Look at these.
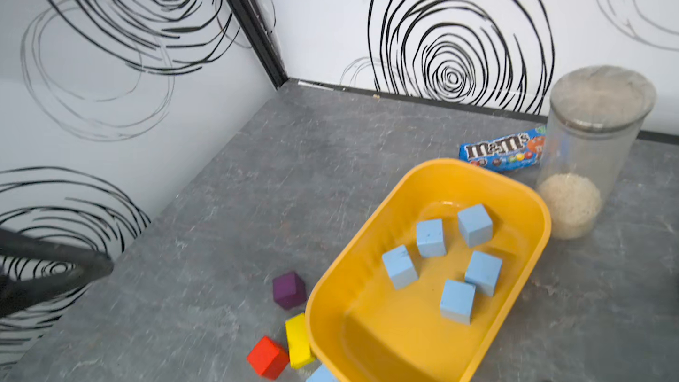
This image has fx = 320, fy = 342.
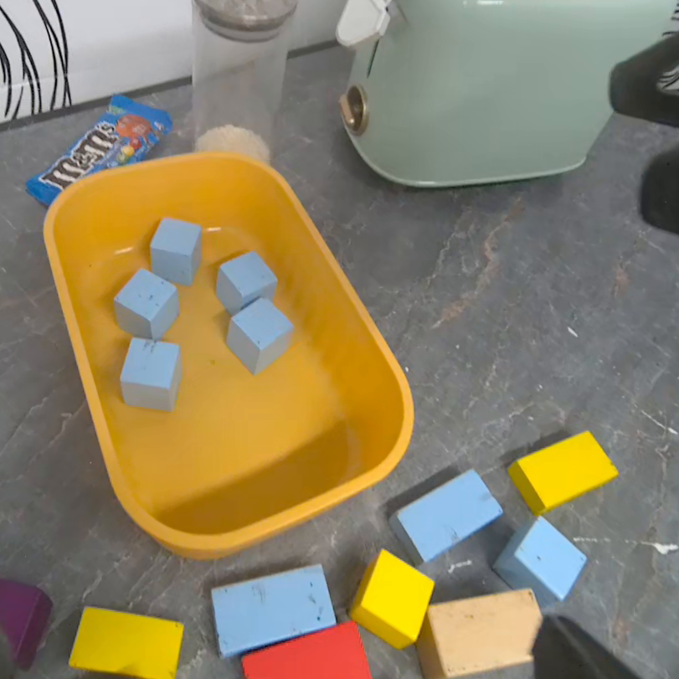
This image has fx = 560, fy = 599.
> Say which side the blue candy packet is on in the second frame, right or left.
left
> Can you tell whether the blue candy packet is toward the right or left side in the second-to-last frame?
right
